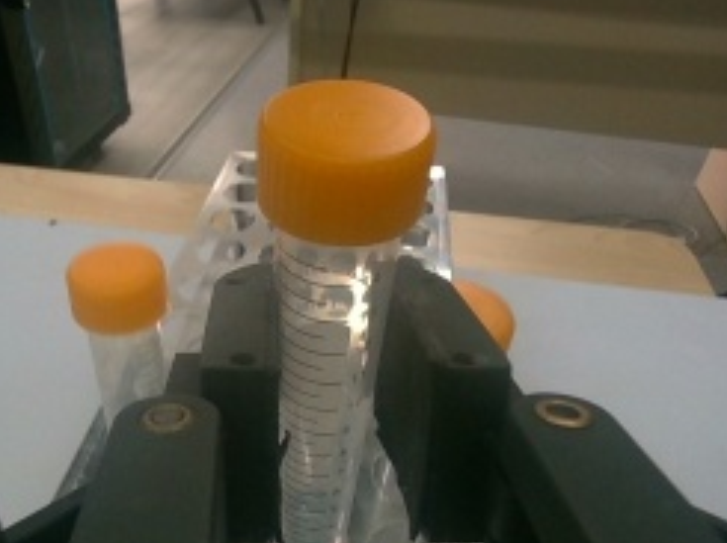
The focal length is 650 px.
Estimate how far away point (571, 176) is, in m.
1.937
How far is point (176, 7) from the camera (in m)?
3.315
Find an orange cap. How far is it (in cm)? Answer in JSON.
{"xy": [345, 135], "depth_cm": 6.2}
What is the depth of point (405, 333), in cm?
8.3
